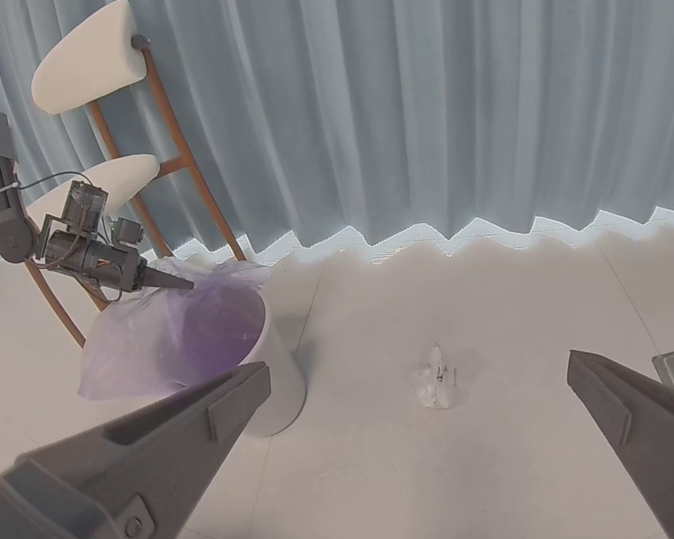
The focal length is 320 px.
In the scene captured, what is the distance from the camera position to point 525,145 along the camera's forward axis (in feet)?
2.11

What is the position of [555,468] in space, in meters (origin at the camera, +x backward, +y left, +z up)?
(-0.430, -0.337, -0.356)

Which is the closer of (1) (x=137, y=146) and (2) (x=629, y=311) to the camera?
(2) (x=629, y=311)

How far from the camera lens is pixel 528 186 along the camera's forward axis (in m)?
0.72

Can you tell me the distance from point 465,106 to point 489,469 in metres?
0.75

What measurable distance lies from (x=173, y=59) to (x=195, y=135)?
0.675 feet

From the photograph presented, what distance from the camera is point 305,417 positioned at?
65.4 centimetres

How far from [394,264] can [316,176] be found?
0.33m

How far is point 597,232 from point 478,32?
2.246ft

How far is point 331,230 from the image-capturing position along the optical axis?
1.01 m

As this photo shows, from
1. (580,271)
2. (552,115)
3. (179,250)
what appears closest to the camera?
(552,115)

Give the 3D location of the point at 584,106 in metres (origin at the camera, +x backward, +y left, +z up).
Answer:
(-0.544, -0.565, 0.369)

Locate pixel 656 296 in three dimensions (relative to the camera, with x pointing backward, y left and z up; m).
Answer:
(-0.549, -0.753, -0.106)

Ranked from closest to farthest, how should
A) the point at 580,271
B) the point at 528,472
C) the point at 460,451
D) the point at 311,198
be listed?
1. the point at 528,472
2. the point at 460,451
3. the point at 580,271
4. the point at 311,198

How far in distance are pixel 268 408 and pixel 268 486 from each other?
152 millimetres

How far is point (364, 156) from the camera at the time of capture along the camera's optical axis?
0.77 m

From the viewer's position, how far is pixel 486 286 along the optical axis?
29.92 inches

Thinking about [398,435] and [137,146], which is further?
[137,146]

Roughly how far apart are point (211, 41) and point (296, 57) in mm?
223

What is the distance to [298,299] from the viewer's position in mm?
911

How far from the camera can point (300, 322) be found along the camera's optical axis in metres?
0.85

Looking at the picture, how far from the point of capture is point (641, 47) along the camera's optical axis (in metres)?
0.40
